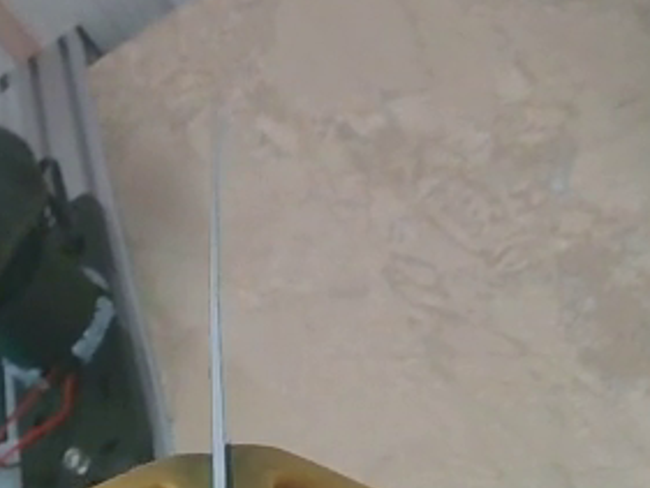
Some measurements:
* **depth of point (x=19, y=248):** 0.415 m
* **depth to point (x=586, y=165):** 0.425 m
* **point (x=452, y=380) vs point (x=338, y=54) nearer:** Point (x=452, y=380)
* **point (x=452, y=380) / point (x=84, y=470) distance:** 0.179 m
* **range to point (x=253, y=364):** 0.441 m
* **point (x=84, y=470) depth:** 0.432 m
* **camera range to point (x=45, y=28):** 0.717 m
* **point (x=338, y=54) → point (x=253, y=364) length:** 0.209 m
